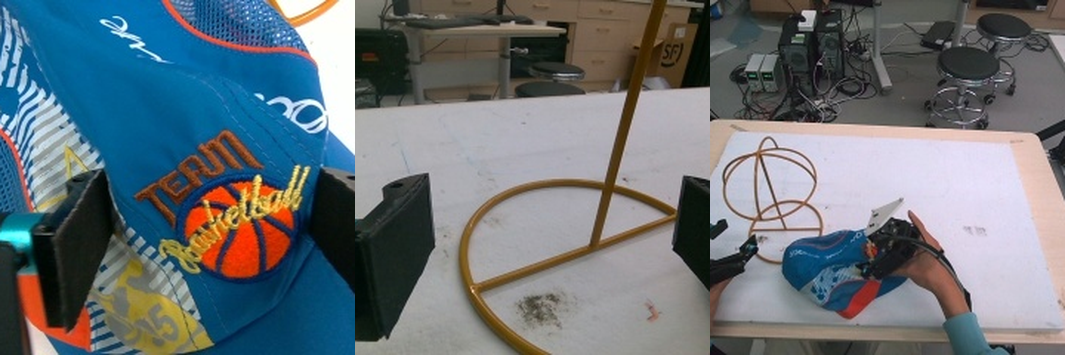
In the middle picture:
**Question:** the depth at pixel (481,261) (metres)? Digits only.
**Answer:** 0.18

**Question:** Can you tell how far pixel (673,36) is from the camera (metres)? Digits only.
**Answer:** 2.55

**Question:** 1.1 m: is pixel (527,58) farther than that from the camera? (yes/no)
**Answer:** Yes

**Question:** How far from the camera would you say pixel (621,179) is (metres)? Digits only.
**Answer:** 0.29

